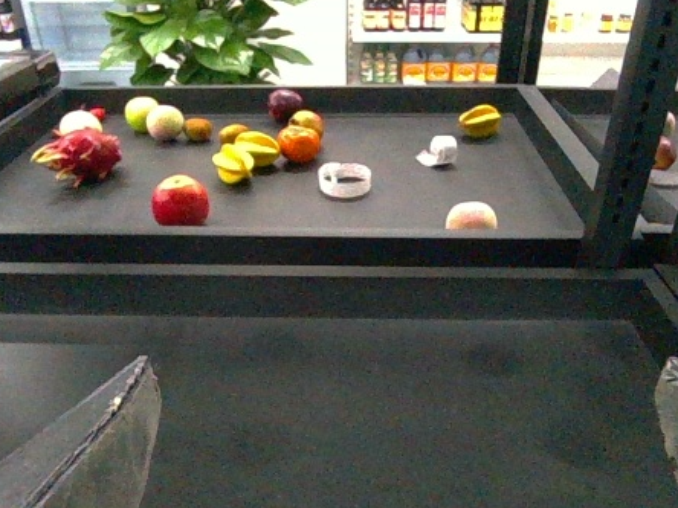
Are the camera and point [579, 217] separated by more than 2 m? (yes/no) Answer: no
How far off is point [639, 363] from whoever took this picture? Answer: around 0.73 m
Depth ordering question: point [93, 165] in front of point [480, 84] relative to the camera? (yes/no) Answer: yes
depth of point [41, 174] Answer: around 1.24 m
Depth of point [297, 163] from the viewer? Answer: around 1.25 m
